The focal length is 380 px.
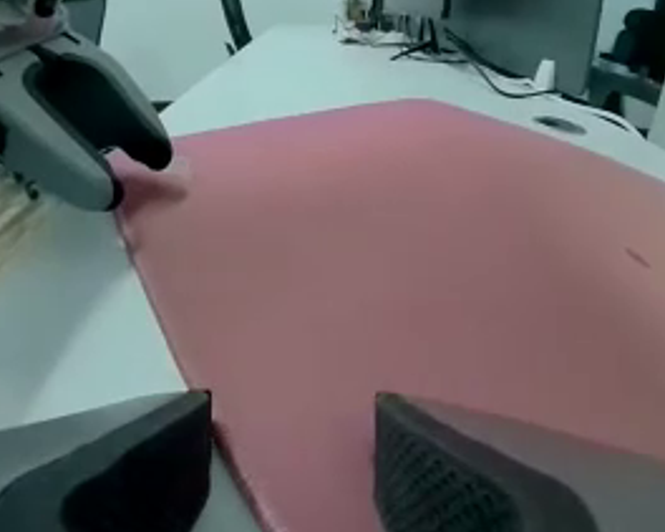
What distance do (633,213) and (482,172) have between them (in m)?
0.110

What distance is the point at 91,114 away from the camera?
20.7 centimetres

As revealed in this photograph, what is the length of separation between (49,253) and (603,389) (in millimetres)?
273

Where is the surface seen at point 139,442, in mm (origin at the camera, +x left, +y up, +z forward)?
(41, -40, 75)

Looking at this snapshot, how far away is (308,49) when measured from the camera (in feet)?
3.109

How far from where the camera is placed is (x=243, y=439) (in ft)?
0.395

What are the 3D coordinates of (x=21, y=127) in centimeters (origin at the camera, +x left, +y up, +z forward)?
(15.1, 6.3, 14.1)

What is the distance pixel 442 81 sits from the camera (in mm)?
594

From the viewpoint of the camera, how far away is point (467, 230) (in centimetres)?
20.0

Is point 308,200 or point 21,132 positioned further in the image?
point 308,200

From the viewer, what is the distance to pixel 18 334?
13.5cm

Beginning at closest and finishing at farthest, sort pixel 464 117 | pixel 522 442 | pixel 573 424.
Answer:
pixel 522 442 → pixel 573 424 → pixel 464 117

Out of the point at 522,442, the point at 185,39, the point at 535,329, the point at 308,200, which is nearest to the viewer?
the point at 522,442

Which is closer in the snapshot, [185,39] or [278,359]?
[278,359]

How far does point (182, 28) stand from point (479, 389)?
334.2cm

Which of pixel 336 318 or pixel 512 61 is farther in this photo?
pixel 512 61

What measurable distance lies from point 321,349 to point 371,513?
0.191 feet

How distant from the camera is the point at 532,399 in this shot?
13.4cm

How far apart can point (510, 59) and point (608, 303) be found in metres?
0.693

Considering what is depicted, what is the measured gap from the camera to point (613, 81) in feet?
4.224

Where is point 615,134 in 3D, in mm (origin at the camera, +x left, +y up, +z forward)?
(-368, 154, 415)

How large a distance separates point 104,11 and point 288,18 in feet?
4.906

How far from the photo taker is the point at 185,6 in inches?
95.96
